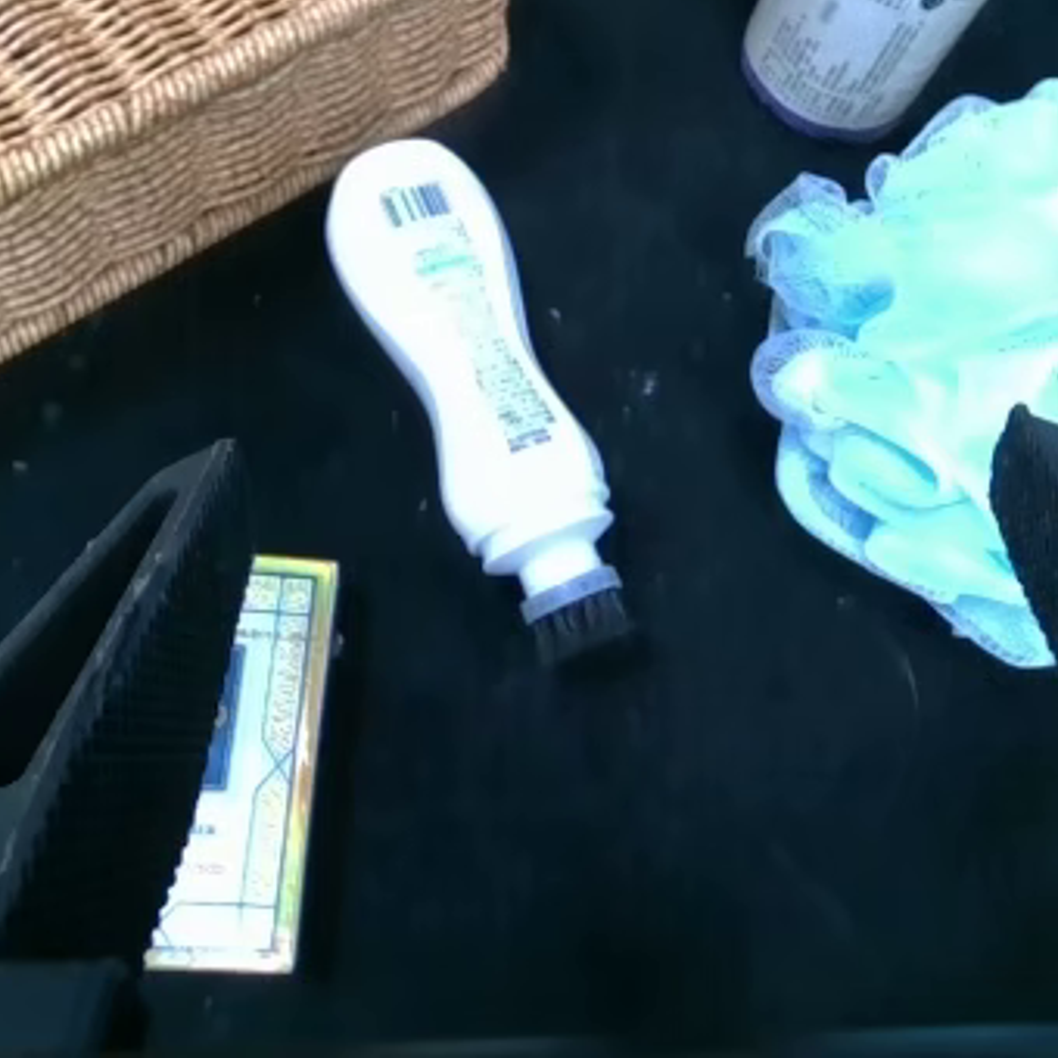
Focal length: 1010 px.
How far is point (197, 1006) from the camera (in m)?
0.233
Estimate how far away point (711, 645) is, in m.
0.282
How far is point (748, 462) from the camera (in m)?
0.302
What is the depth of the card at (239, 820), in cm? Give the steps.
Physical size ≈ 9.5 cm
Edges: (221, 972), (272, 558)
Size in pixels = √((272 - 221)² + (972 - 558)²) = 417 px
Distance from the camera = focal length · physical size / size in pixels = 1010 · 9.5 / 417 = 23.0 cm
